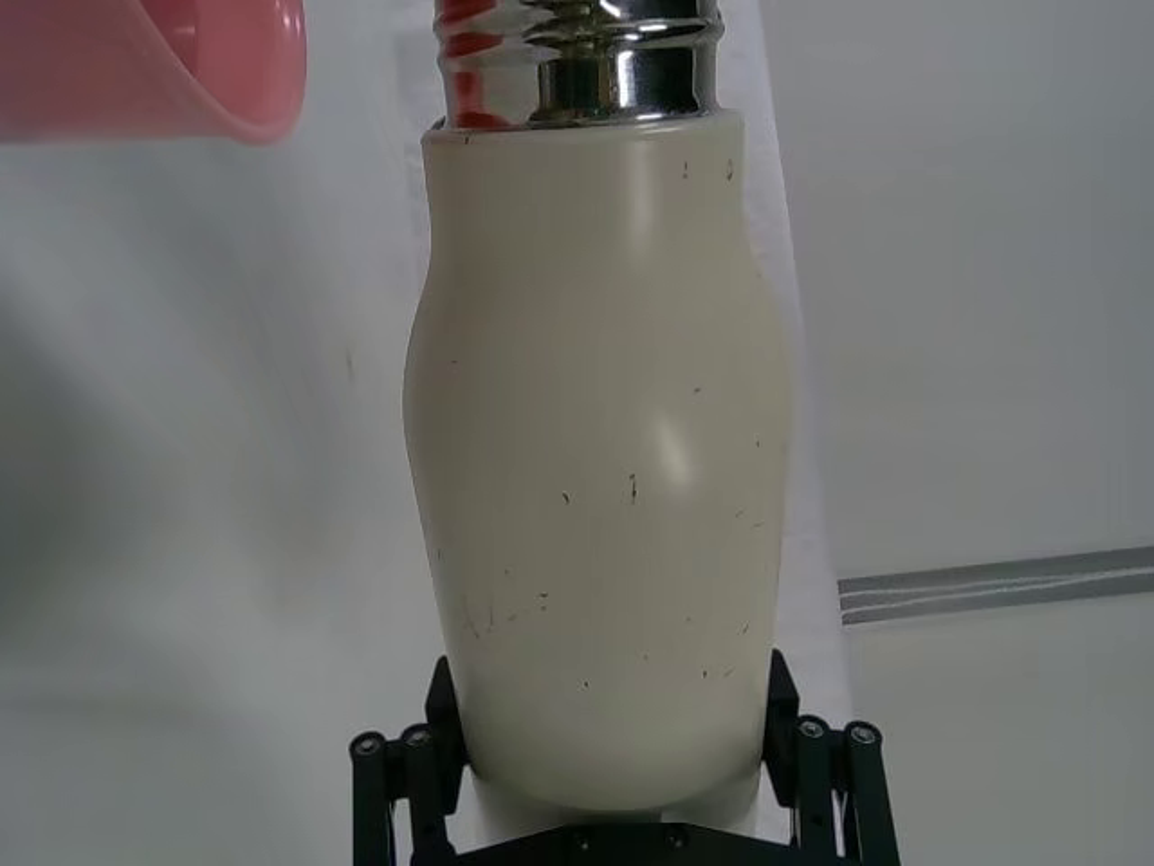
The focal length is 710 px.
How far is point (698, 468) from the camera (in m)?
0.111
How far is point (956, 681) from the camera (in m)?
0.742
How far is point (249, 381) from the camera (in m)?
0.266
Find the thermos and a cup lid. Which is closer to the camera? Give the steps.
Thermos: pixel (599, 469), depth ~ 10.9 cm
Cup lid: pixel (154, 74), depth ~ 8.4 cm
Comparison: 8.4 < 10.9
Answer: cup lid
